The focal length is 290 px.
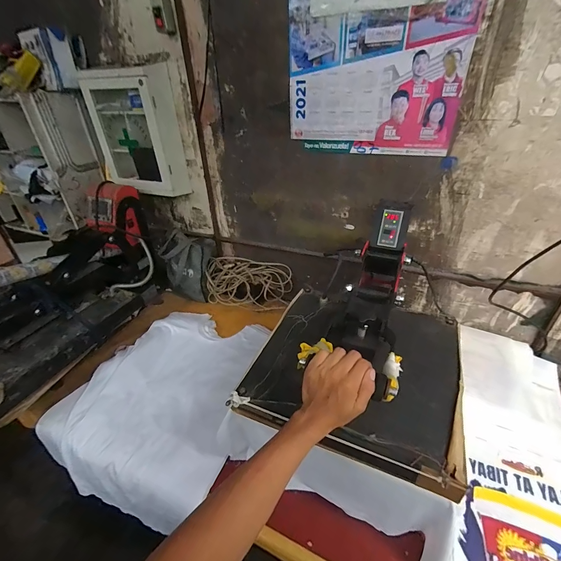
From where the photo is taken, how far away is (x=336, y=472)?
24.66 inches

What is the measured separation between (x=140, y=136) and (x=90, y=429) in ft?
3.061

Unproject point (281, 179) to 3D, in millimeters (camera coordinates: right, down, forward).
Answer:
(3, -358, 1033)

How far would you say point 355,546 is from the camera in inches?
22.61

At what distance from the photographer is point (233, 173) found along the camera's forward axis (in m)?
1.077

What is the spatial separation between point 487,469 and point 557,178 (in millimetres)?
735

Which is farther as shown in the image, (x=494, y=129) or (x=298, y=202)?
(x=298, y=202)

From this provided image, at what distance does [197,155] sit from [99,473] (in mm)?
1036

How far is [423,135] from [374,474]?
85.2 centimetres

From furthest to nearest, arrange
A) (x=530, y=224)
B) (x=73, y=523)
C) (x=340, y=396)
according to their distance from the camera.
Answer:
(x=73, y=523) > (x=530, y=224) > (x=340, y=396)

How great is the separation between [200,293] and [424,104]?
1.012 meters

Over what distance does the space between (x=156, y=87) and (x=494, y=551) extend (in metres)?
1.439

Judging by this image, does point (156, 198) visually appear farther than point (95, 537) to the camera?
No

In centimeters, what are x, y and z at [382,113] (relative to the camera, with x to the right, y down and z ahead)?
(28.4, -46.5, 80.7)

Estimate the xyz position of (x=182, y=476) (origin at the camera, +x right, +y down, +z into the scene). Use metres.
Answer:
(-0.243, 0.487, 0.721)

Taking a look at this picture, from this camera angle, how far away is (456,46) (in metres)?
0.681

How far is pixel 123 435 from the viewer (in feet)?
2.499

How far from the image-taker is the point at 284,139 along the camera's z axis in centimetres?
94.7

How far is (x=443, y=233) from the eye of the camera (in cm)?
90.4

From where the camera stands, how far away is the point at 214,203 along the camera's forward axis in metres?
1.193

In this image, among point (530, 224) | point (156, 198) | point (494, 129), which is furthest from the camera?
point (156, 198)

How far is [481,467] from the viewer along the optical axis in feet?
2.226

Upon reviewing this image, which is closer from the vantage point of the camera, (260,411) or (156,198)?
(260,411)
